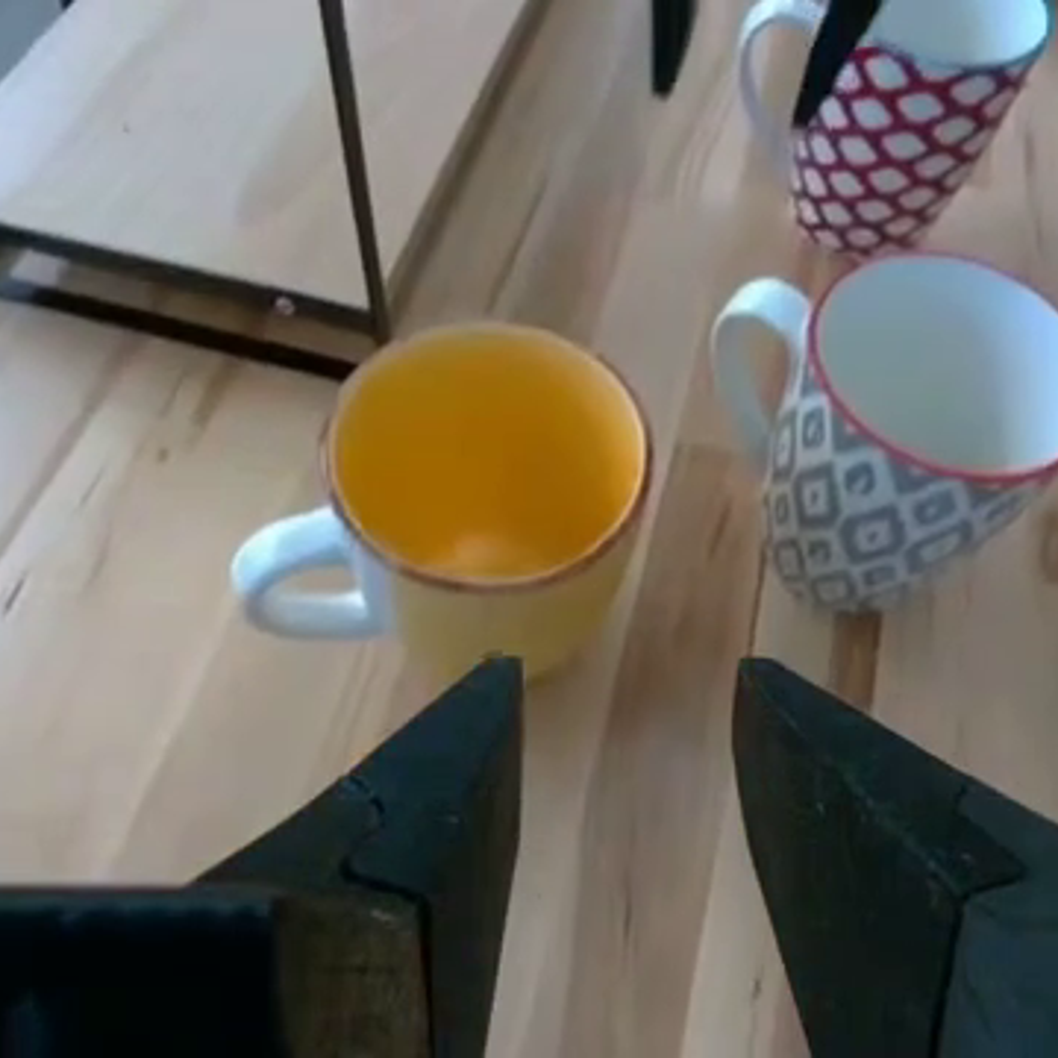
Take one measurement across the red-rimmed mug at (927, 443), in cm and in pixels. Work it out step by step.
Actual size ≈ 9.1 cm
Edge pixels: (872, 263), (961, 552)
Size in pixels = √((961 − 872)² + (552 − 263)²) = 302 px
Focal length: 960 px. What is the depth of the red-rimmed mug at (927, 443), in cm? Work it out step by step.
Depth = focal length × actual size / size in pixels = 960 × 9.1 / 302 = 28.9 cm
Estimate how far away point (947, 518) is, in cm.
26.7
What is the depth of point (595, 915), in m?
0.288
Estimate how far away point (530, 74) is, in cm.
49.4
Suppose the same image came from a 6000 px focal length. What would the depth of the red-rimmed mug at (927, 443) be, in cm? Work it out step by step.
Depth = focal length × actual size / size in pixels = 6000 × 9.1 / 302 = 180.8 cm
